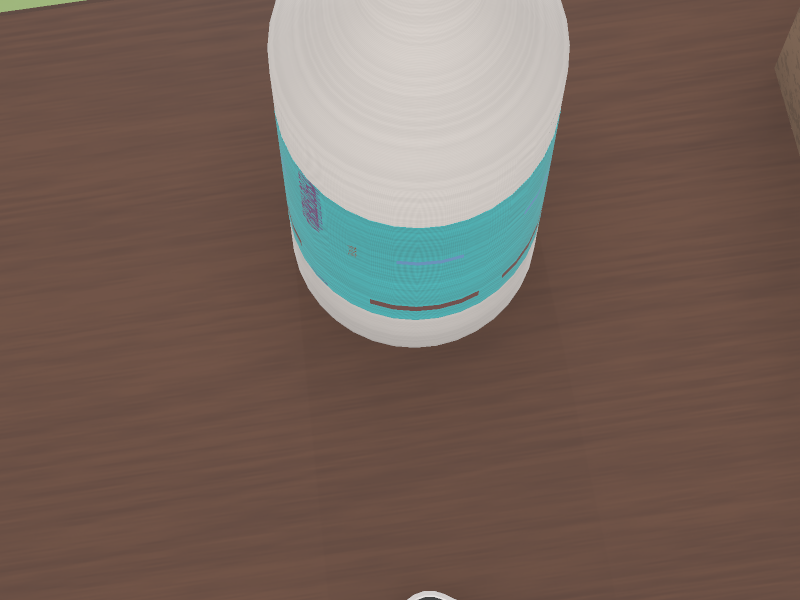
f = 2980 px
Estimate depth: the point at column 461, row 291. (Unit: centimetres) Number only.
85.7
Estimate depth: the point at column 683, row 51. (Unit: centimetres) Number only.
94.4
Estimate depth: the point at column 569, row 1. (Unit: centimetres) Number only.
94.8
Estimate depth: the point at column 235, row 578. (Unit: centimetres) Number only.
90.6
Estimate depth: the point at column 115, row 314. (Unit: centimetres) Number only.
92.5
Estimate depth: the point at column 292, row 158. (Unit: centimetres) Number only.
78.0
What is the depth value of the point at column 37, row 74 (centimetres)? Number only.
94.2
